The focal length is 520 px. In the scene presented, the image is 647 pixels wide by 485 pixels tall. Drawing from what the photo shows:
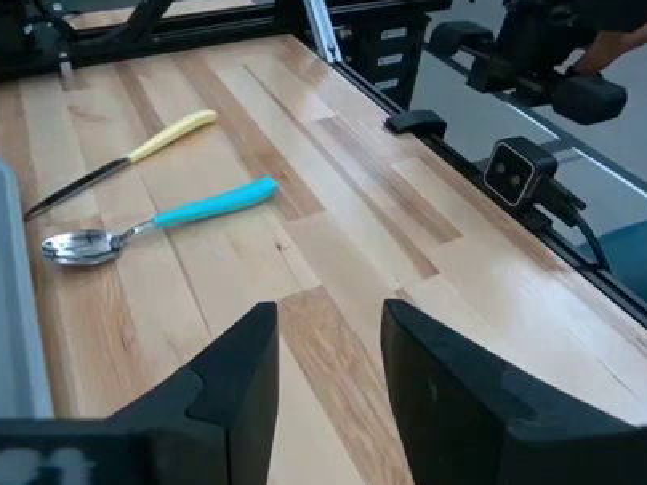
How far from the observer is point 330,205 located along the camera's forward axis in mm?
453

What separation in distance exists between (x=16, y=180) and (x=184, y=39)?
317 millimetres

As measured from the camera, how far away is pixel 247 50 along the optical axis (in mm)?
681

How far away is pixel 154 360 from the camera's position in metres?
0.324

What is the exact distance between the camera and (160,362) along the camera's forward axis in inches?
12.74

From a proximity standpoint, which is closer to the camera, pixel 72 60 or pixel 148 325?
pixel 148 325

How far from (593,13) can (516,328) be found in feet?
0.771

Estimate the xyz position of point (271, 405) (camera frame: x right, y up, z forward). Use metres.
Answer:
(-0.009, -0.027, 0.086)

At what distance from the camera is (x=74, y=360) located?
1.046 ft

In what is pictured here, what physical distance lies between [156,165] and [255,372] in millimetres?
441

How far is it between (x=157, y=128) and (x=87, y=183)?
109mm

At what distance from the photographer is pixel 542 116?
7.933ft

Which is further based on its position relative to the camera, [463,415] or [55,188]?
[55,188]

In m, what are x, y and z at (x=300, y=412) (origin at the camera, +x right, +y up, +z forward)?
(-0.014, -0.100, 0.307)

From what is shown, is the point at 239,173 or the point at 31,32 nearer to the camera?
the point at 239,173

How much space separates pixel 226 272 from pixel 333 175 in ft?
0.510

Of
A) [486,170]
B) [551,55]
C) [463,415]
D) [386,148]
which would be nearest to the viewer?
[463,415]

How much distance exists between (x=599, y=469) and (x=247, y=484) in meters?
0.041

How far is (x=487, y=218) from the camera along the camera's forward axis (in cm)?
45.6

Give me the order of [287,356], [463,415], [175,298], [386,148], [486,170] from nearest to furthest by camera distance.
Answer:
[463,415]
[287,356]
[175,298]
[486,170]
[386,148]

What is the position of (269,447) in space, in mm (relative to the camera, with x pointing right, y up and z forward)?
(-9, -35, 89)

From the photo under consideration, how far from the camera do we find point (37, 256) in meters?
0.381

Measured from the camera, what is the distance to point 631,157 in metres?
2.197
